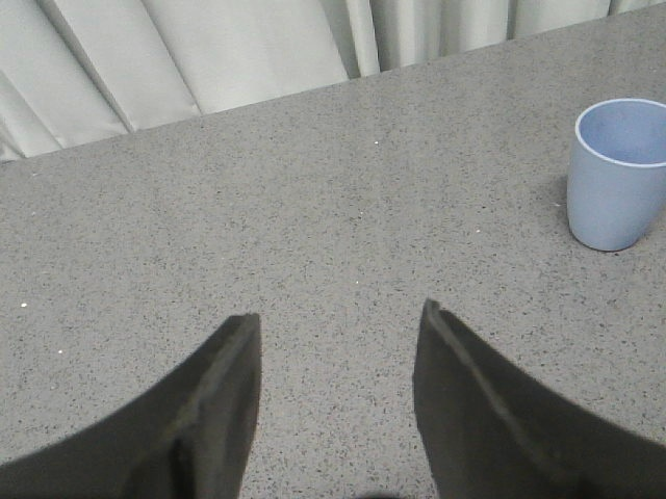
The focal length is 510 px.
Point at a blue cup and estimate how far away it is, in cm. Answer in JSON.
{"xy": [616, 172], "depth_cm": 34.7}
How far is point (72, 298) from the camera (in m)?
0.483
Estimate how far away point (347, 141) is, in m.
0.578
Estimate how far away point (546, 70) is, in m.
0.610
